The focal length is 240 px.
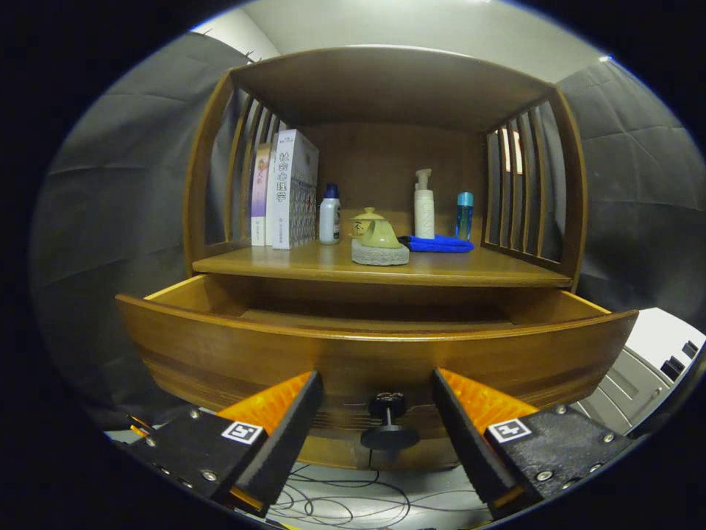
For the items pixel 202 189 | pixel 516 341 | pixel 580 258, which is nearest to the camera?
pixel 516 341

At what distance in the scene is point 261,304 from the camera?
430 millimetres

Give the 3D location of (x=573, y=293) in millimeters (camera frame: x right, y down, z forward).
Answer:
(308, 42, 228)

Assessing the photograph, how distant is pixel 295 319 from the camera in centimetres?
37.6

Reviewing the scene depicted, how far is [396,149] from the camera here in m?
0.535

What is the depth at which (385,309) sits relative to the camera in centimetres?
42.6

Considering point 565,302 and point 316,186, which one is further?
point 316,186

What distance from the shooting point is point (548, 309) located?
10.15 inches

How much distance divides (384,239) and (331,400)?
0.212m

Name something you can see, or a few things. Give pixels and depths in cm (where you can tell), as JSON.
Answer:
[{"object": "drawer", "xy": [375, 347], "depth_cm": 13.1}, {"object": "countertop", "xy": [457, 271], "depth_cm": 27.2}, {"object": "knob", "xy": [389, 427]}]

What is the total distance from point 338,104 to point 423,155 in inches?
10.08

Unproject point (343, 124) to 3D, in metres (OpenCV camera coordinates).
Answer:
(-0.033, -0.424, 0.530)

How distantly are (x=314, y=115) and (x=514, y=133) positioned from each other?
0.465 meters

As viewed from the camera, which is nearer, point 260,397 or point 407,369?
point 260,397

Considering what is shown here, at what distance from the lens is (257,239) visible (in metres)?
0.450

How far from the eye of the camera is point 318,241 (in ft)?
1.730

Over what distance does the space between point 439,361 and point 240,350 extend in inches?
5.10

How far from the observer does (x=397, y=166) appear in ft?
1.792
